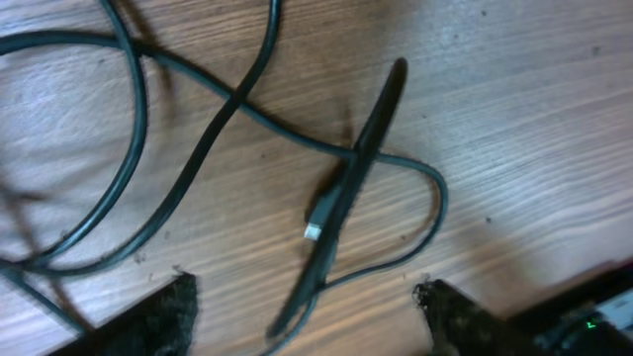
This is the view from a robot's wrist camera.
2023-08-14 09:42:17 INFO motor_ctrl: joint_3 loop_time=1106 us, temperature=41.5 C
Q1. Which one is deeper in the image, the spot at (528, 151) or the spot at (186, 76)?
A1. spot at (528, 151)

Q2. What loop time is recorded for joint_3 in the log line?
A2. The recorded loop time for joint_3 is 1106 us.

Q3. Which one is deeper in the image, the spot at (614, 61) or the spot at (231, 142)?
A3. spot at (614, 61)

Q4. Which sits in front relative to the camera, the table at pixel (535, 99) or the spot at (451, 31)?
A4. spot at (451, 31)

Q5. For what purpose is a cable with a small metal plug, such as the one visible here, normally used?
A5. Carrying power or data between devices

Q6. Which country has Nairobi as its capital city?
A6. Kenya

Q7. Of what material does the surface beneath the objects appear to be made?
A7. The surface appears to be made of wood or a wood-effect laminate.

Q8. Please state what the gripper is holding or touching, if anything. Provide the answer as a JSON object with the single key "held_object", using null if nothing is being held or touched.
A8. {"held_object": null}

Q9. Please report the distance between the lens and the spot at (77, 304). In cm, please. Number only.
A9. 18.4

